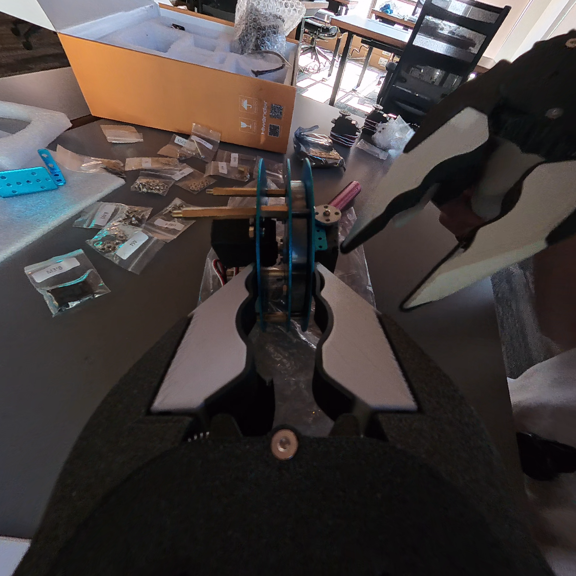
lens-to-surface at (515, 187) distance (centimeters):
12.0
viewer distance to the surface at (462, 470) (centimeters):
5.1
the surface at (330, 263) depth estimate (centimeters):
16.6
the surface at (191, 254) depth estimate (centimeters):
23.8
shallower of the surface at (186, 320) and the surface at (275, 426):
surface at (186, 320)
